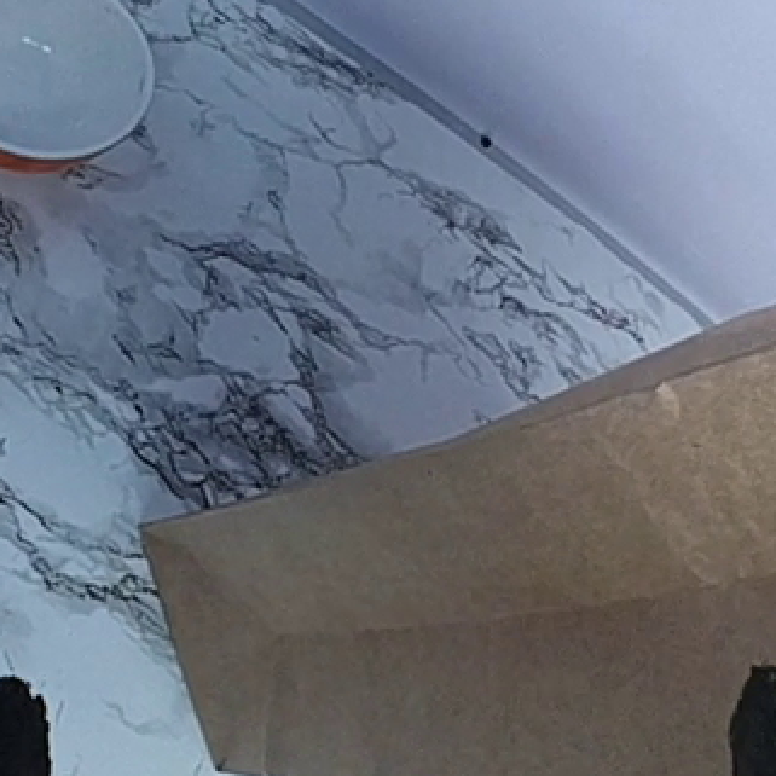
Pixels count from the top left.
Horizontally, the orange-and-white bowl at (35,61) is offset from the gripper to the left.
Projected onto the approach axis, the distance from the fingertips to the orange-and-white bowl at (35,61) comes to 0.33 m.
